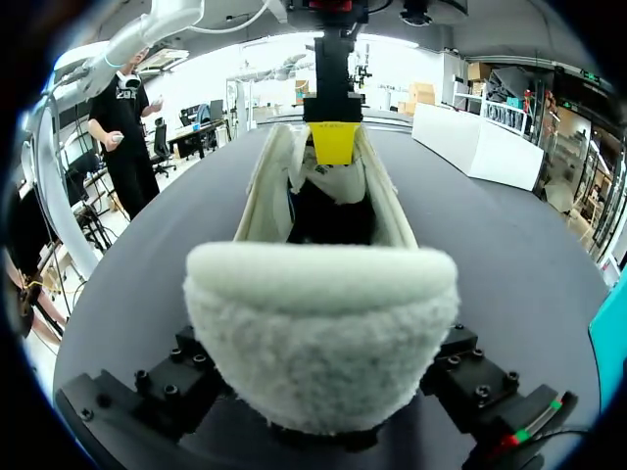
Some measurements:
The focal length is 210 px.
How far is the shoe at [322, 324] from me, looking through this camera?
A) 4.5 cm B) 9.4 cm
A
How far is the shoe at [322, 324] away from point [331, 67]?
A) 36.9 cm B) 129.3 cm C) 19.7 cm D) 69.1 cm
C
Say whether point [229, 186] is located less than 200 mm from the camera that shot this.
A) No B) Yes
A
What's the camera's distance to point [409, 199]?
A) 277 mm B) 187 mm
A
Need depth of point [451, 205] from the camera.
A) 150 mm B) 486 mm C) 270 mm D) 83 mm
C
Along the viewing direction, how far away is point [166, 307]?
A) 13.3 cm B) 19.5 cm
A
